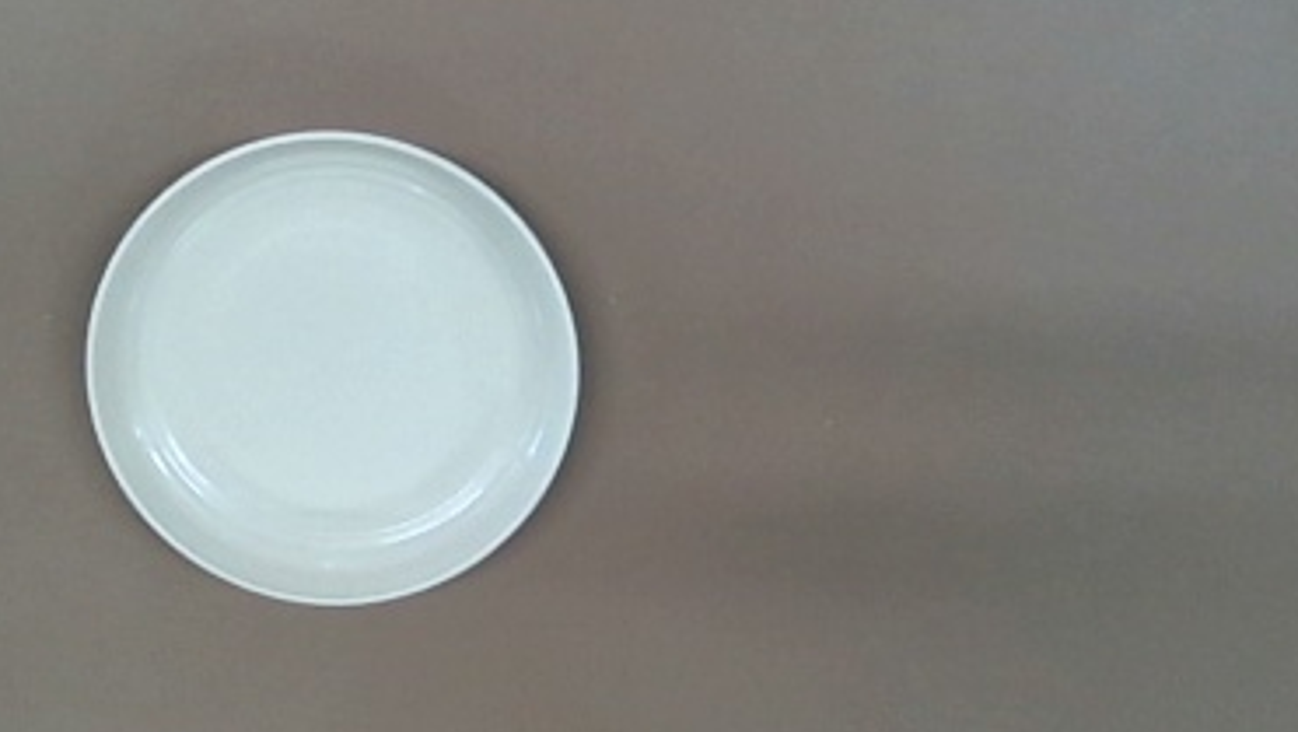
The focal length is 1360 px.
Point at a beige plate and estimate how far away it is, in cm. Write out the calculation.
Location: (334, 366)
Edge pixels: (85, 369), (579, 369)
Size in the image = 579 − 85 = 494 px
True size ≈ 20.0 cm
Distance from the camera = focal length × true size / size in the image = 1360 × 20.0 / 494 = 55.1 cm
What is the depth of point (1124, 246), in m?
0.57
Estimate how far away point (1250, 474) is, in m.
0.60
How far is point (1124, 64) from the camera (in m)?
0.56
